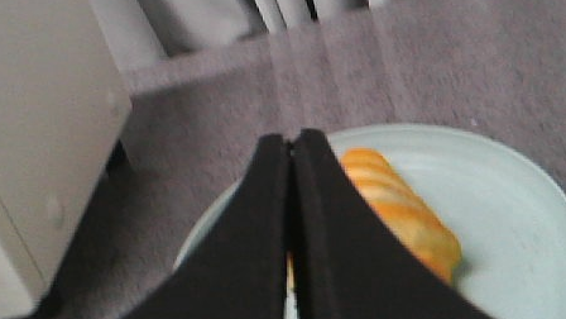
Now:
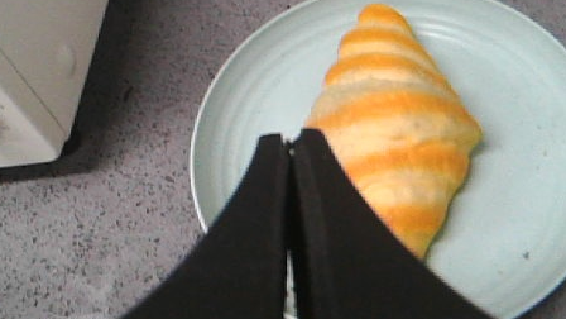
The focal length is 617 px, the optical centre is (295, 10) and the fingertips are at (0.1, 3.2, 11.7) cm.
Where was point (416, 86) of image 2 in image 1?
[387, 199]
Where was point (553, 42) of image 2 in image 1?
[530, 166]
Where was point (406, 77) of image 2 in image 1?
[379, 193]
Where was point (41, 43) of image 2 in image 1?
[31, 189]
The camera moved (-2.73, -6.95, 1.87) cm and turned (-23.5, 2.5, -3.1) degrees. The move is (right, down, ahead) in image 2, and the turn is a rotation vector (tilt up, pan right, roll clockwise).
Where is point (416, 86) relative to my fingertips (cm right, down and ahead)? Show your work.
Same point in image 1: (387, 199)
Lens distortion: small
Without the rotation = (387, 199) rotated by (23.5, -2.5, 3.1) degrees = (353, -56)
Disparity in y = -56 − 86 = -142 px
Pixels from centre = -56 − 10 = -66 px
Depth = (focal length × move down − pixels from centre × move ahead) / disparity = (617 × (-6.95) − (-66) × 1.87) / (-142) = (-4288.15 − (-123.42)) / (-142) = -4164.73 / (-142) = 29.3 cm
Right of the camera = (x − centre x) × depth / focal length = (416 − 295) × 29.3 / 617 = 5.7 cm
Down from the camera = (y − centre y) × depth / focal length = (86 − 10) × 29.3 / 617 = 3.6 cm
Offset = (right, down, depth) − fingertips = (5.7, 3.6, 29.3) − (0.1, 3.2, 11.7) = (5.6, 0.4, 17.6) cm
Between the fingers? no
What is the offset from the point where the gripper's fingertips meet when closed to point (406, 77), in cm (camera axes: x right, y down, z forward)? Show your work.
Same point in image 1: (379, 193)
Lens distortion: small
Without the rotation = (379, 193) rotated by (23.5, -2.5, 3.1) degrees = (346, -62)
Disparity in y = -62 − 77 = -139 px
Pixels from centre = -62 − 10 = -72 px
Depth = (focal length × move down − pixels from centre × move ahead) / disparity = (617 × (-6.95) − (-72) × 1.87) / (-139) = (-4288.15 − (-134.64)) / (-139) = -4153.51 / (-139) = 29.9 cm
Right of the camera = (x − centre x) × depth / focal length = (406 − 295) × 29.9 / 617 = 5.4 cm
Down from the camera = (y − centre y) × depth / focal length = (77 − 10) × 29.9 / 617 = 3.2 cm
Offset = (right, down, depth) − fingertips = (5.4, 3.2, 29.9) − (0.1, 3.2, 11.7) = (5.3, 0.0, 18.2) cm
Between the fingers? no
